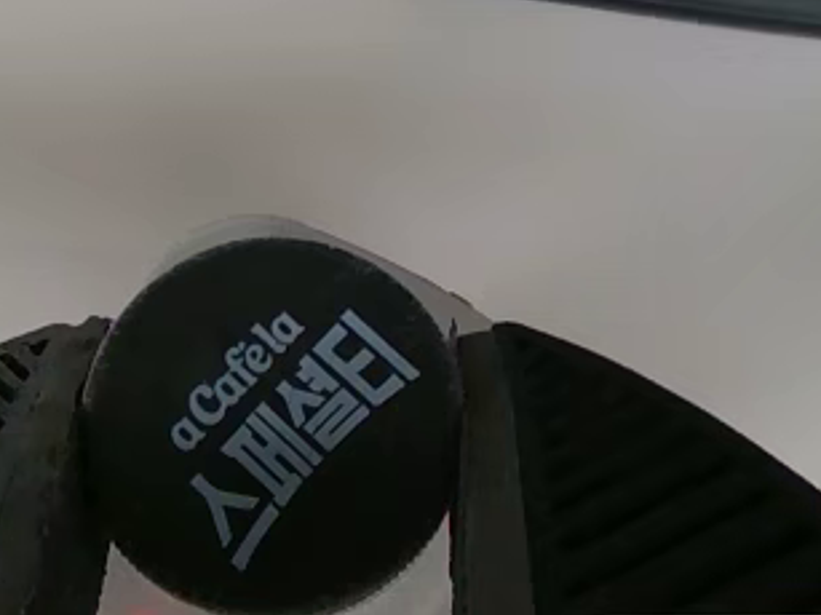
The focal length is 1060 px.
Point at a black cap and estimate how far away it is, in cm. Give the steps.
Location: (268, 405)
Opposite edges: (86, 429), (455, 429)
Apparent span = 455 - 86 = 369 px
Real span ~ 3.6 cm
Distance from the camera = focal length * real span / apparent span = 1060 * 3.6 / 369 = 10.3 cm
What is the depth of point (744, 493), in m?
0.09
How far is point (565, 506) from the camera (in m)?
0.09
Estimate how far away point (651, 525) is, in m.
0.08
